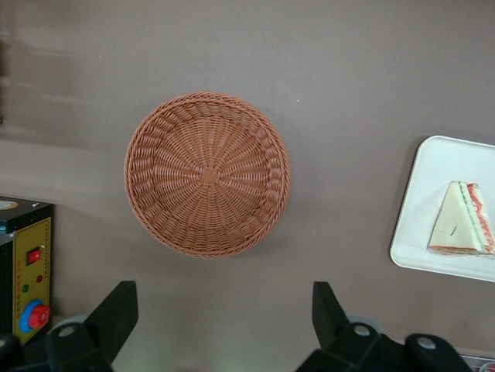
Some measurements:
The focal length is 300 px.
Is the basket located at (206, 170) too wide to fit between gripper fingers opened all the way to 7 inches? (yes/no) Yes.
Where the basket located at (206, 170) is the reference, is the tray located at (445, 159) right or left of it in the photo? right
